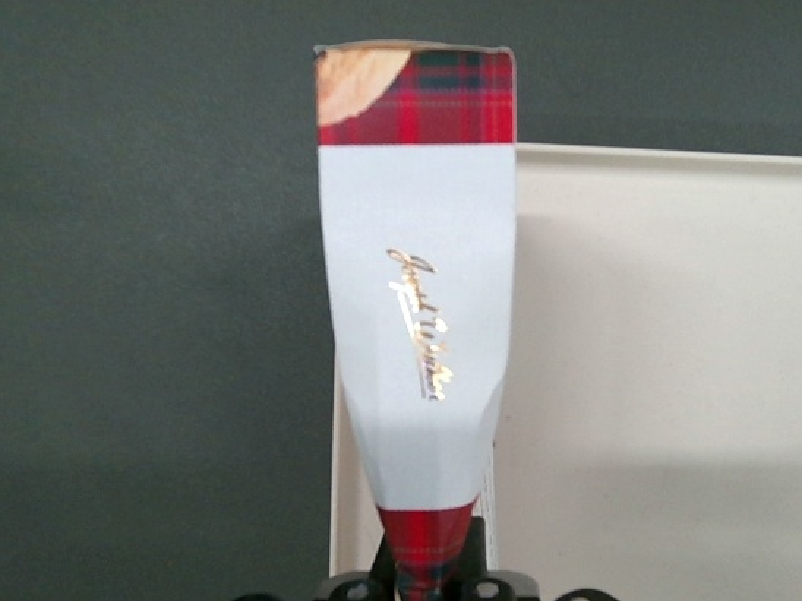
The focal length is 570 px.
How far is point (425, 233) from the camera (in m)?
0.120
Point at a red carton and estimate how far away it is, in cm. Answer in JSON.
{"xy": [426, 291], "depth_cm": 12.1}
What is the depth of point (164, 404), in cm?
25.3
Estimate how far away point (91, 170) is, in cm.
24.8
